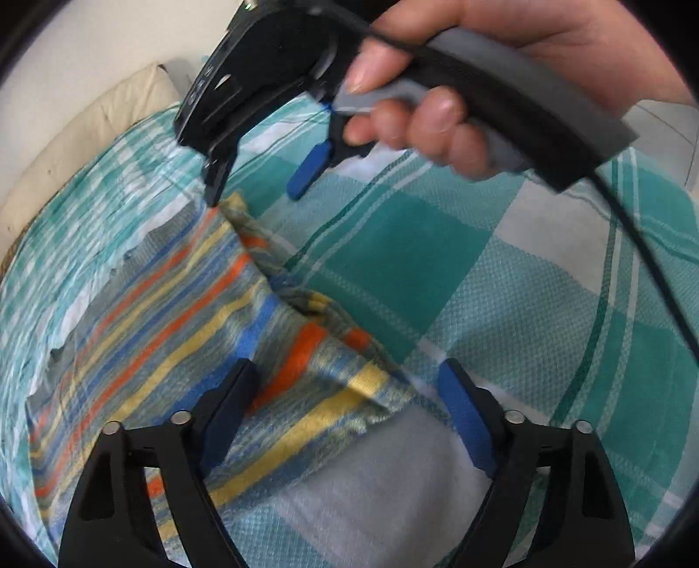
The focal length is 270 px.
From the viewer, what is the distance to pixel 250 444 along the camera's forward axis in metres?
0.099

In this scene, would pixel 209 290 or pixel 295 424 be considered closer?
pixel 295 424

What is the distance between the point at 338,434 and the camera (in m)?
0.096

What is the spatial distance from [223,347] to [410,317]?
0.102 m

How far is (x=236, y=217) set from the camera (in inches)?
8.41

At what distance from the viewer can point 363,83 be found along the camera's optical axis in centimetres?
8.4

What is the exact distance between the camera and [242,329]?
0.462ft

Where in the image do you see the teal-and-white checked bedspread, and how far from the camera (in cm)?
[502,271], 12.6 cm

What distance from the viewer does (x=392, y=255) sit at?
0.495ft

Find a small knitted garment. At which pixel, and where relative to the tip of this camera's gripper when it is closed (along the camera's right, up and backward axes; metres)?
(166, 315), offset (-0.129, 0.017, -0.033)

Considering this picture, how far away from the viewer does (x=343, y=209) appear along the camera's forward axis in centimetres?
18.8

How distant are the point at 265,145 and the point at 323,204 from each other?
186 mm

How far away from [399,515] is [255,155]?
1.189ft

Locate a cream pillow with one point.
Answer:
(88, 131)

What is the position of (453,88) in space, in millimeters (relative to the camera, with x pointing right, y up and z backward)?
(39, 72, -71)

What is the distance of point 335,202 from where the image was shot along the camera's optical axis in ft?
0.643

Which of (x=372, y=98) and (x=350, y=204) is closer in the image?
(x=372, y=98)

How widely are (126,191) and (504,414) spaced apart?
2.969ft

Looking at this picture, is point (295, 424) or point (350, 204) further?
point (350, 204)

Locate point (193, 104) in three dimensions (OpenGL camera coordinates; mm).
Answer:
(-79, 97, -98)
